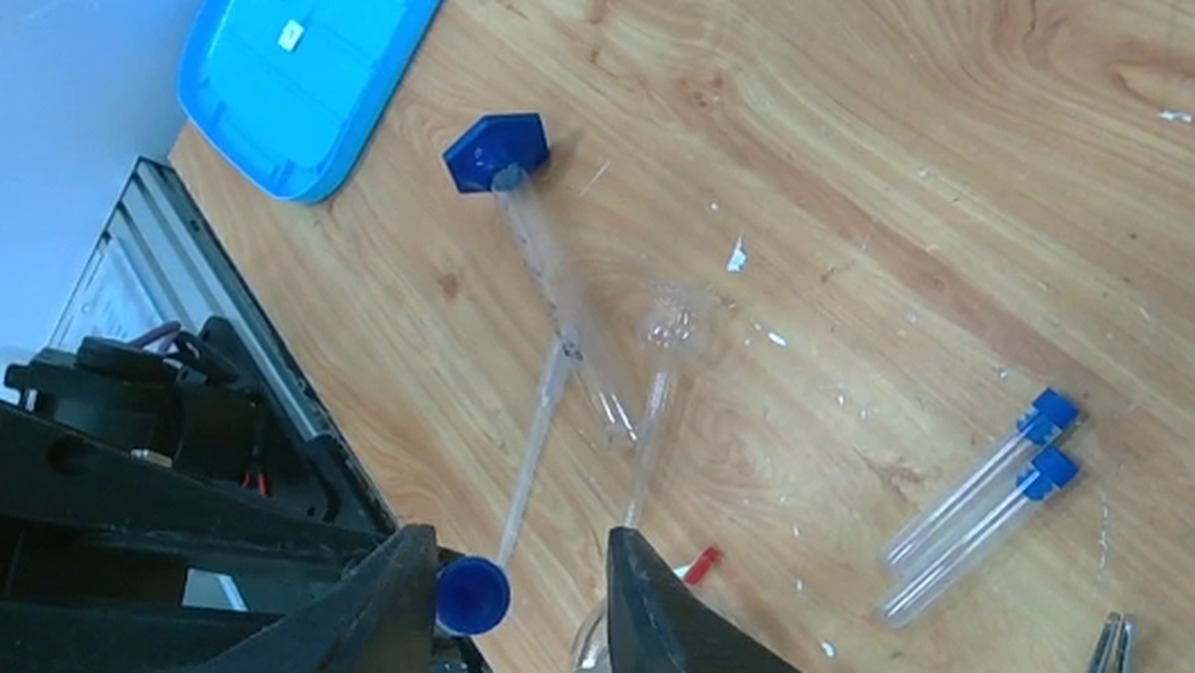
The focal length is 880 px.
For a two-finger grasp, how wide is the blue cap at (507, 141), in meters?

0.029 m

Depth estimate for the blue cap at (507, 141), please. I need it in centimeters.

42.8 cm

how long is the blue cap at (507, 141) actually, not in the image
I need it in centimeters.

5.1 cm

